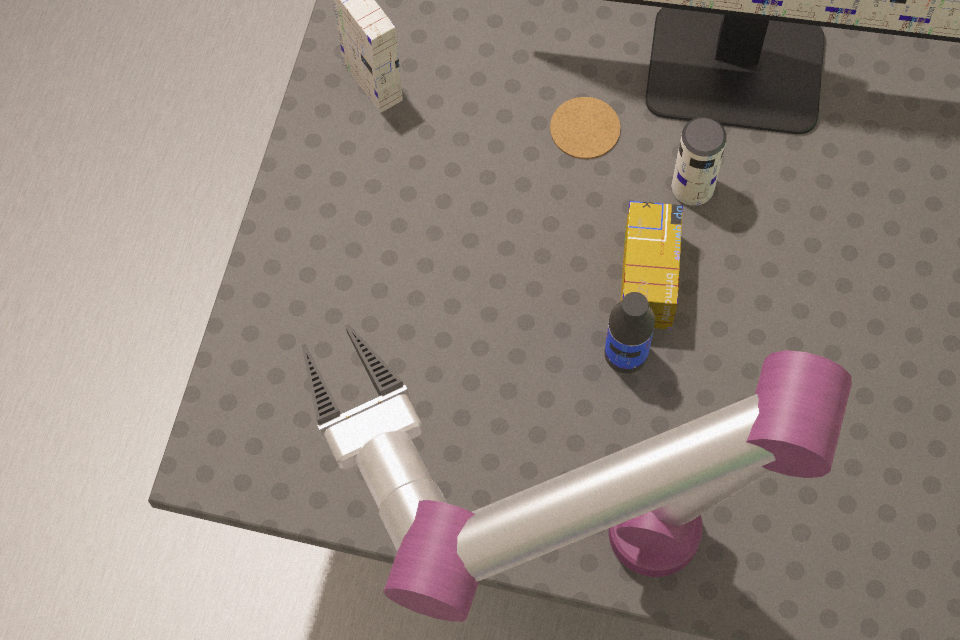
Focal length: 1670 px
### Depth of the point at column 42, row 435 from the viewer, in feet? Roughly is fine. Leave out the unit.
9

### Depth of the point at column 643, row 239 from the viewer, in feet? Roughly is fine. Leave out the unit.
6

### Depth of the point at column 155, row 88 from the viewer, in feet? Roughly is fine. Leave out the unit.
10

### Depth of the coaster at pixel column 585, row 128 from the viewer, in feet? Roughly is fine. Leave out the unit.
7

### Depth of the box at pixel column 370, row 50 from the viewer, in feet? Roughly is fine. Leave out the unit.
7

### Depth of the bottle at pixel column 629, row 333 from the viewer, in feet? Roughly is fine. Leave out the unit.
6

